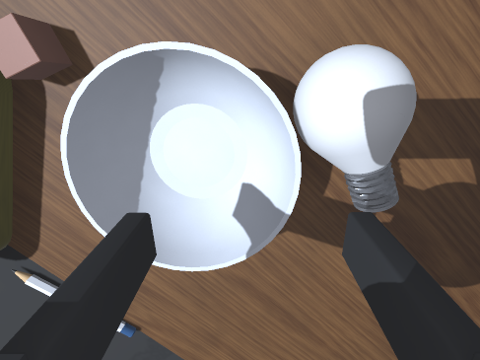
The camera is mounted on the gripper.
Q: Lateral offset direction of the bulb at pixel (358,117) relative to the TCP: left or right?
A: My answer: right.
Q: How far do the fingertips need to slide left or right to match up with the bowl at pixel (182,153), in cm?
A: 5 centimeters left or so.
Q: Of the spot at (447,241) and the cube at pixel (28,48), which do my fingertips lie closer to?
A: The cube at pixel (28,48) is closer.
